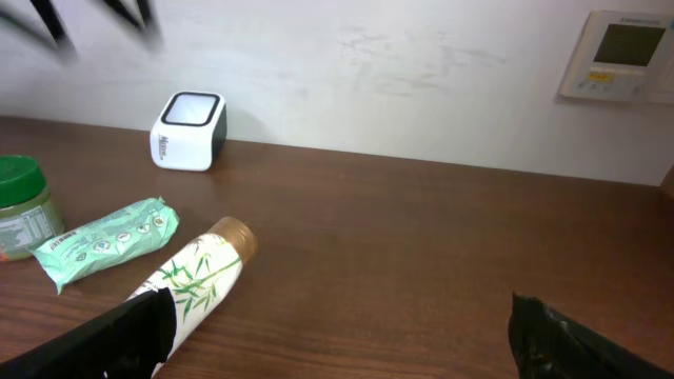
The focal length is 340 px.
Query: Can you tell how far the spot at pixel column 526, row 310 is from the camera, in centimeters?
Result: about 8.7 centimeters
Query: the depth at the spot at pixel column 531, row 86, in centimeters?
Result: about 56.4 centimeters
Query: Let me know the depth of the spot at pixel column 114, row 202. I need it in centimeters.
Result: about 43.1 centimeters
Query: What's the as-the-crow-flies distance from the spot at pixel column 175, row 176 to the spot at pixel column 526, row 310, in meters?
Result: about 0.503 meters
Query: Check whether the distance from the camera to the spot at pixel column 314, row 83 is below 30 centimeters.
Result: no
